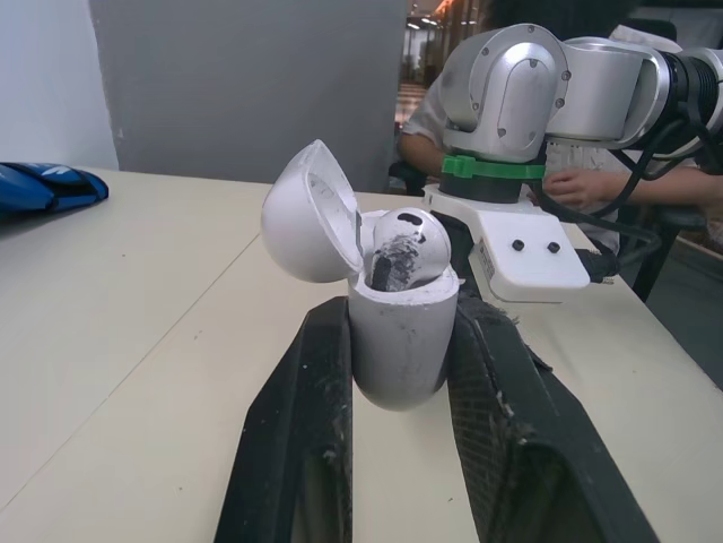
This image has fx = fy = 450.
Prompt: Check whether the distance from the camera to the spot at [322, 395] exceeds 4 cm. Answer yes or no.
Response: Yes

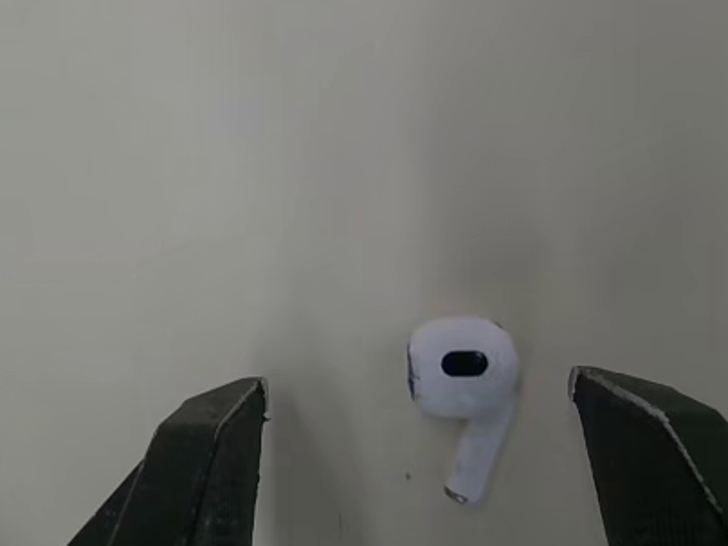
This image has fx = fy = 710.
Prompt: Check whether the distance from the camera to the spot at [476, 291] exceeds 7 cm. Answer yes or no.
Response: Yes

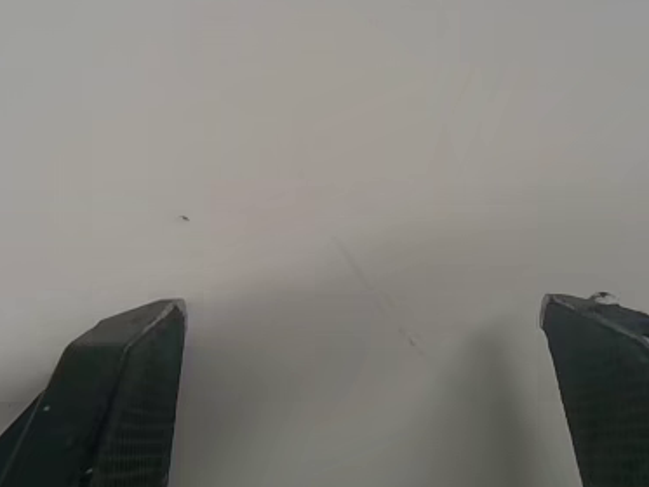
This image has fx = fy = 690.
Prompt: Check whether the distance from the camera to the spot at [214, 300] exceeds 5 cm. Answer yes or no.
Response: Yes

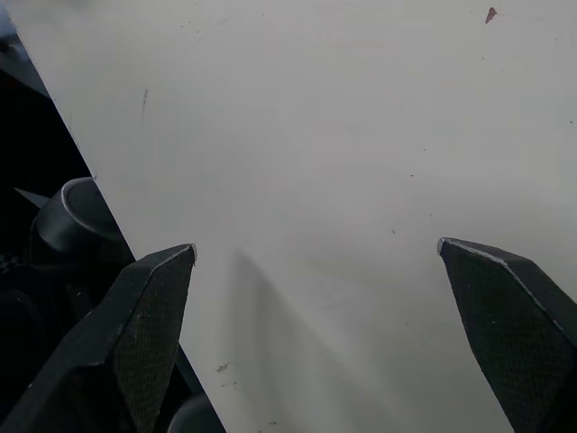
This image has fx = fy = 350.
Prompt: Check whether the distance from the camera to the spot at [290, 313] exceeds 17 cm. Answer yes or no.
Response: No

